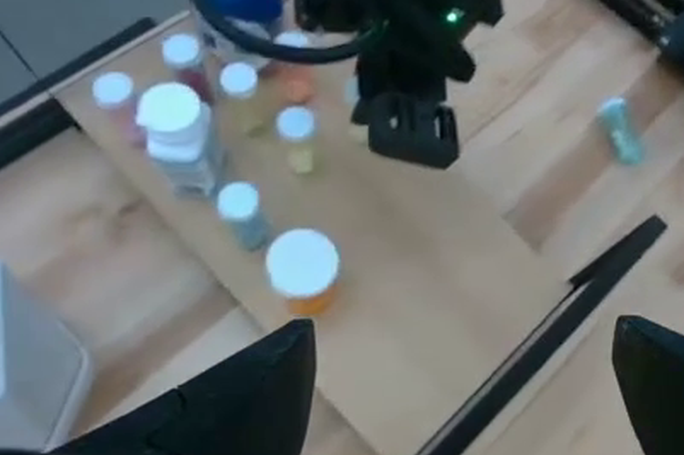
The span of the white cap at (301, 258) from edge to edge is 45 millimeters.
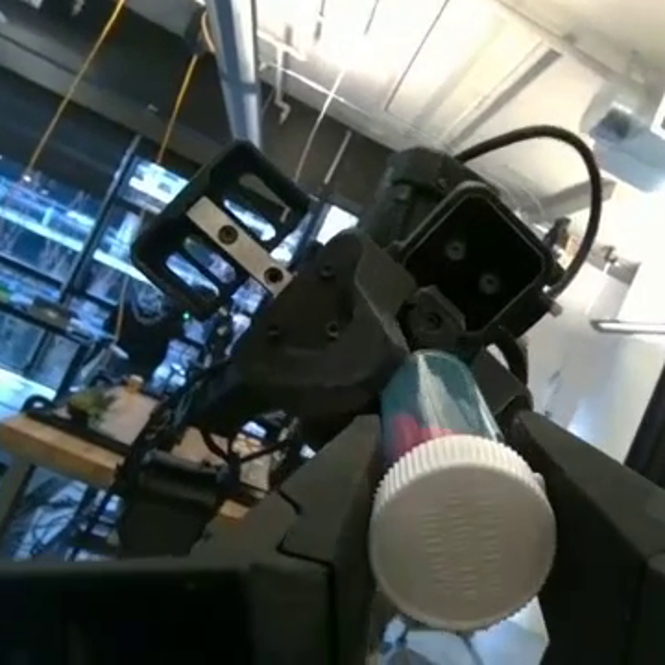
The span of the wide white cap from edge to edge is 25 millimeters.
